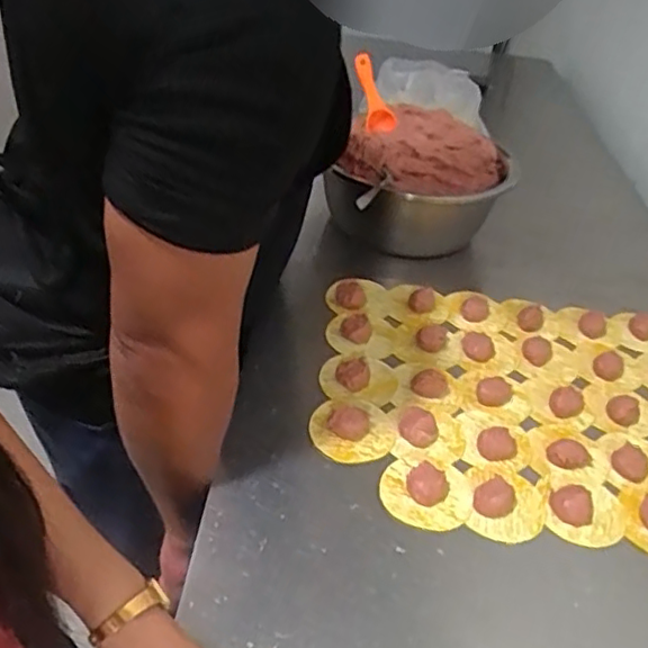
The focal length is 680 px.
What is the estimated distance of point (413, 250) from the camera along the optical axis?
0.967 meters

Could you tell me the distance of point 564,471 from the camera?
663mm

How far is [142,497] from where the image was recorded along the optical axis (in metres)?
0.723

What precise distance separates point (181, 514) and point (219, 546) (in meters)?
0.064

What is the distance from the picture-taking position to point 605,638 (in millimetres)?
530

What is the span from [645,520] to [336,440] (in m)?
0.291

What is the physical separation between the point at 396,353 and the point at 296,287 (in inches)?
7.13

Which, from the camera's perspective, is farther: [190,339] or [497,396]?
[497,396]

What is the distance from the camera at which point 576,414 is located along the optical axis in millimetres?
738

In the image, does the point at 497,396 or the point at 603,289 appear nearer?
the point at 497,396

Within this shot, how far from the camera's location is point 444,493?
0.627 m

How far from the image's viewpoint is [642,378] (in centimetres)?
79.7

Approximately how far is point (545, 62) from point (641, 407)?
53.88 inches

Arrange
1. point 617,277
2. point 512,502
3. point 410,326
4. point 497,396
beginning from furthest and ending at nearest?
point 617,277 > point 410,326 > point 497,396 > point 512,502

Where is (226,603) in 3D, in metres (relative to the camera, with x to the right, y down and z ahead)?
(-0.075, 0.216, 0.528)

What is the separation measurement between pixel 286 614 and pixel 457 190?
0.575 meters

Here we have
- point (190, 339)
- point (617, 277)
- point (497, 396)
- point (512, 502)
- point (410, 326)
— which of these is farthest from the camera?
point (617, 277)

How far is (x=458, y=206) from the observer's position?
2.841ft

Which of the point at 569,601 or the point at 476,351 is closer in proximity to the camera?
the point at 569,601

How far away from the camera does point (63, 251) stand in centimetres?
63.2

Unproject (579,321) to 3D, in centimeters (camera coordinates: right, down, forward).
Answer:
(32.5, -0.4, 86.7)

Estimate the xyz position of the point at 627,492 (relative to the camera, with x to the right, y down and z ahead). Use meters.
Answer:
(0.289, 0.160, 0.651)

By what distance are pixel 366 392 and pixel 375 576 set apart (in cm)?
22.6
